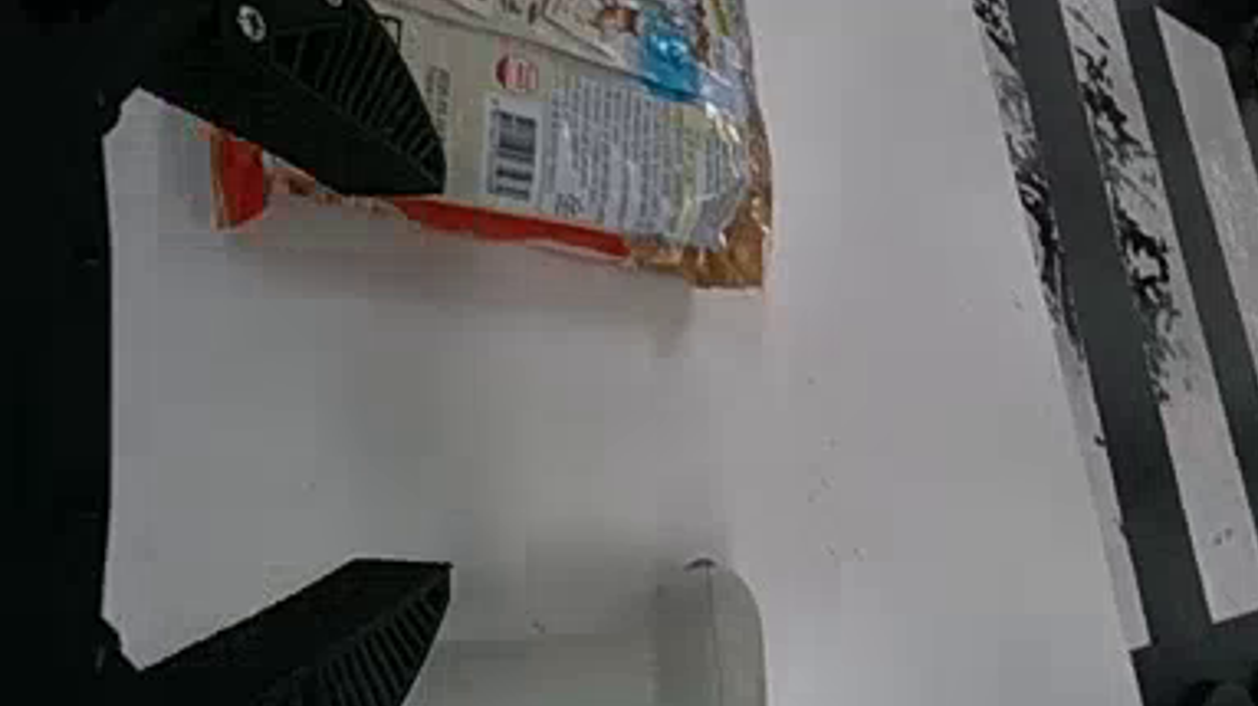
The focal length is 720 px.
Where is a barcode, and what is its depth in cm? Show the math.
Location: (510, 123)
Edges: (510, 198), (515, 113)
Size in the image = √((515 - 510)² + (198 - 113)²) = 85 px
Physical size ≈ 3.1 cm
Distance = focal length × physical size / size in the image = 720 × 3.1 / 85 = 26.3 cm
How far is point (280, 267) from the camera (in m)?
0.247
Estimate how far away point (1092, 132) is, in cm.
226.6
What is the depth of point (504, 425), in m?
0.276
